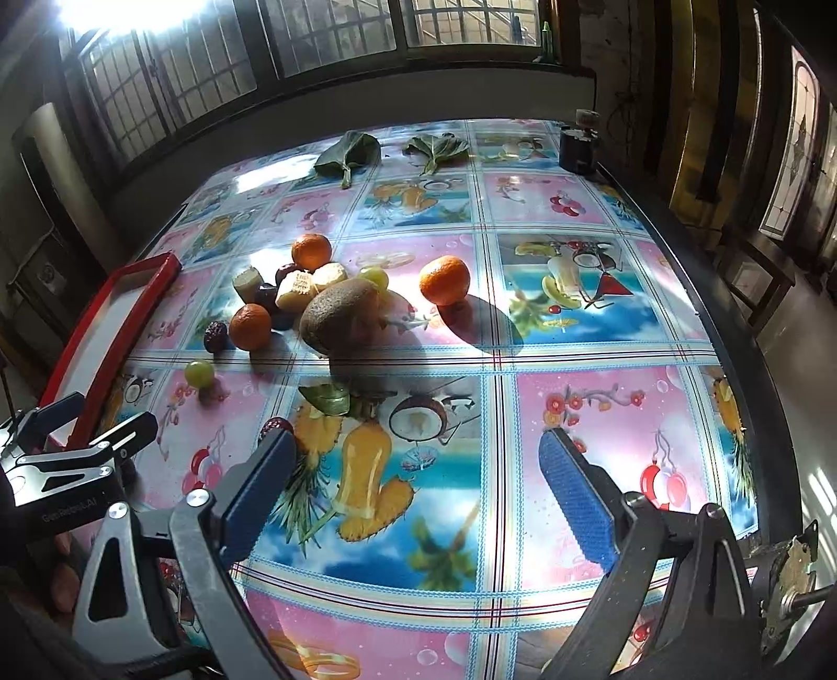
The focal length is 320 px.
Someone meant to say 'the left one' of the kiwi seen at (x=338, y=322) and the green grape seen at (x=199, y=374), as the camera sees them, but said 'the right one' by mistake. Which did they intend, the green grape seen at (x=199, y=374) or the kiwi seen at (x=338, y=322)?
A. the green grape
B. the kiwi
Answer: A.
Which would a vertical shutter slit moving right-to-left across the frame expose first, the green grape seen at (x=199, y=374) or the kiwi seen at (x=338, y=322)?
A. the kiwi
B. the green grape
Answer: A.
